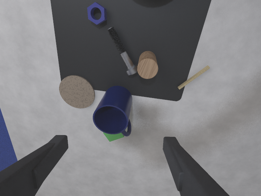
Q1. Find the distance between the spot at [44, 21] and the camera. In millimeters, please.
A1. 308 millimeters

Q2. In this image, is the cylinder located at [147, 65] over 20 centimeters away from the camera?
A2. Yes

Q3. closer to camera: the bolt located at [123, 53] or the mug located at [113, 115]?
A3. The bolt

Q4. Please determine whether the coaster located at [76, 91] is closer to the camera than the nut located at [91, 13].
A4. No

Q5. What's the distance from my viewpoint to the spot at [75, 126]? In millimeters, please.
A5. 437 millimeters

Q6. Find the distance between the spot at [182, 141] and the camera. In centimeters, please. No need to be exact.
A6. 42 centimeters

